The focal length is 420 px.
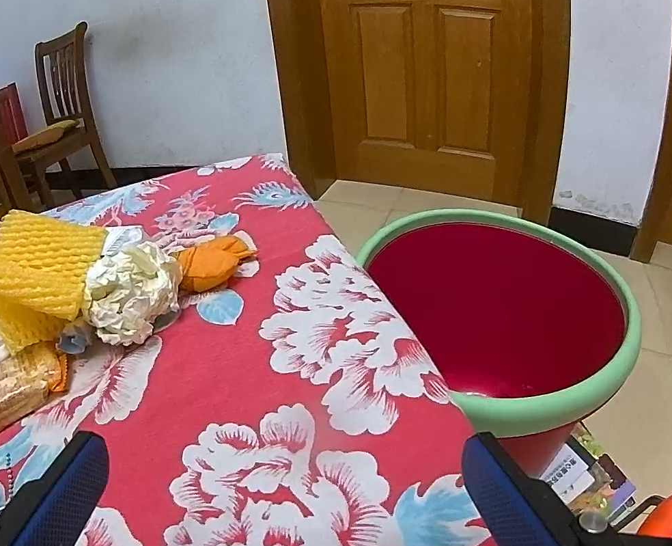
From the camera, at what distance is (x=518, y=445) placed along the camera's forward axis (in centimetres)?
25.4

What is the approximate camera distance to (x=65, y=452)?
81mm

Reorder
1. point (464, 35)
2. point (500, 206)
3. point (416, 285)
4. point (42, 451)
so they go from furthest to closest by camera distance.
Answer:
point (500, 206) → point (464, 35) → point (416, 285) → point (42, 451)

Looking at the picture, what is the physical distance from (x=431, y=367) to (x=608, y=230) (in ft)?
4.58

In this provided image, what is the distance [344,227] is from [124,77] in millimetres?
1208

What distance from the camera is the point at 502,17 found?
3.901 feet

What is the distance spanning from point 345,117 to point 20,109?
6.056 feet

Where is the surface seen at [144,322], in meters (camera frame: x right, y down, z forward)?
(-0.117, 0.029, 0.237)

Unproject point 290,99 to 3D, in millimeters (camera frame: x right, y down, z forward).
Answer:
(-151, -633, 1431)

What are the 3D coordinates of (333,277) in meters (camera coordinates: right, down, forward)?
(-0.002, 0.003, 0.300)

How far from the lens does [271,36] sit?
1.32 metres

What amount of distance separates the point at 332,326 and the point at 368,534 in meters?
0.13

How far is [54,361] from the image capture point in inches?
8.58

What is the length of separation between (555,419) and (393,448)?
0.372ft

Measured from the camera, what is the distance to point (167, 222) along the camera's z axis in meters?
0.39

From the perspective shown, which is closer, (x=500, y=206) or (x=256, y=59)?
(x=256, y=59)

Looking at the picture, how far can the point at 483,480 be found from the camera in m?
0.10

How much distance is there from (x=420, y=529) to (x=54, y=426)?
0.21m

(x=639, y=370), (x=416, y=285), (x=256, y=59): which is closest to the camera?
(x=416, y=285)

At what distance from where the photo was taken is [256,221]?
0.38 meters

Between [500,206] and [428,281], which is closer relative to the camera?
[428,281]

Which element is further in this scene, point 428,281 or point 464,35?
point 464,35

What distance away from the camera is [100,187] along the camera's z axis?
1.98 metres
